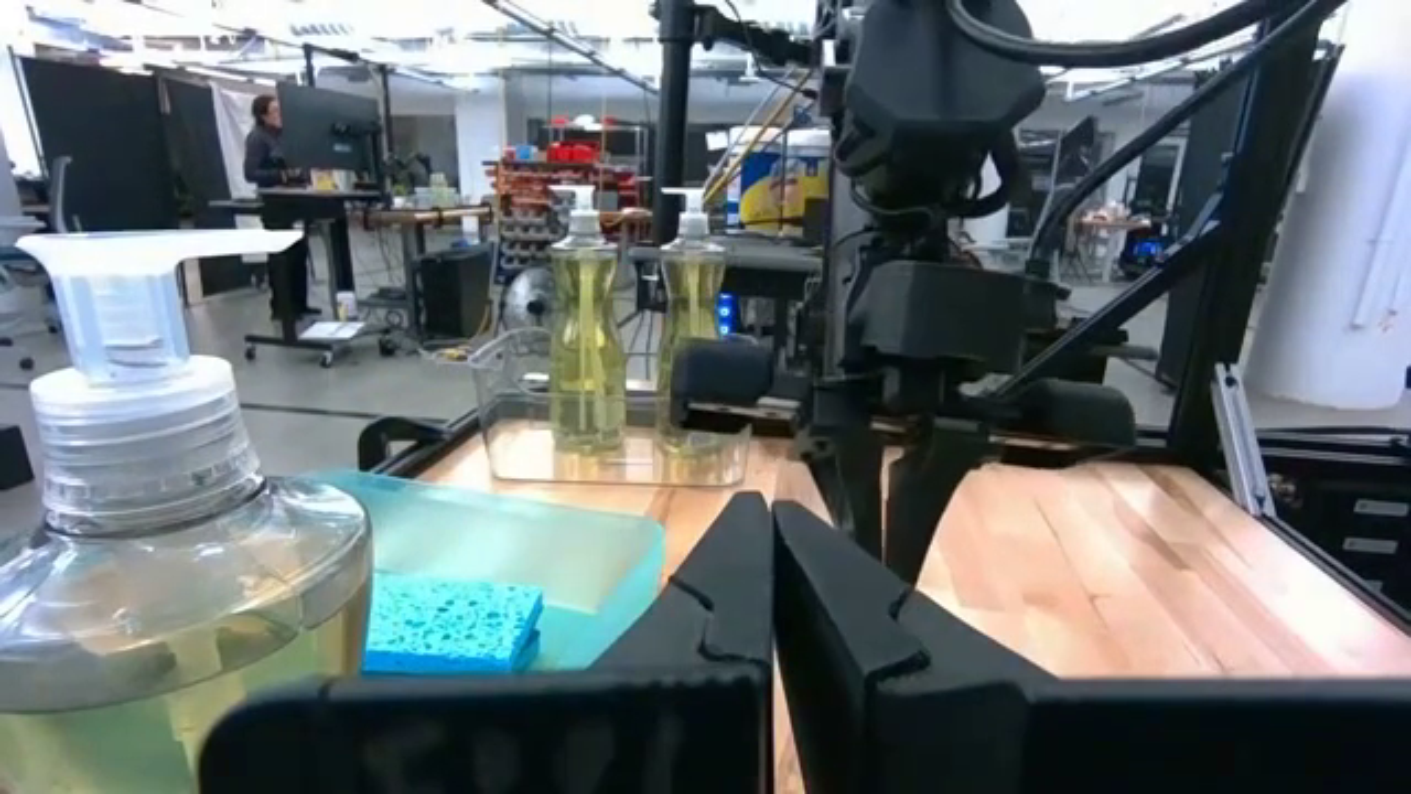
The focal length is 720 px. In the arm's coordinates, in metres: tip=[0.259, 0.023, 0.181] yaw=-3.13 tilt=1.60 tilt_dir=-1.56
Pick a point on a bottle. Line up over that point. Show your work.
Bottle: pixel (153, 576)
Spot straight below the gripper: below the picture
Error right in the picture ~ -0.104 m
Error up in the picture ~ 0.006 m
Picture right, in the arm's axes = (cos(yaw), sin(yaw)) = (cos(-3.13), sin(-3.13)) = (-1.000, -0.012)
Picture up, in the arm's axes = (-sin(yaw), cos(yaw)) = (0.012, -1.000)
Move = error right * picture right + error up * picture up = -0.104 * (-1.000, -0.012) + 0.006 * (0.012, -1.000) = (0.104, -0.005) m
Target = tip + move = (0.259, 0.023) + (0.104, -0.005) = (0.363, 0.018) m
Distance to move = sqrt(0.104**2 + (-0.005)**2) = 0.104 m
Lined up before the move (within 0.02 m)? 0.104 >= 0.02, so no
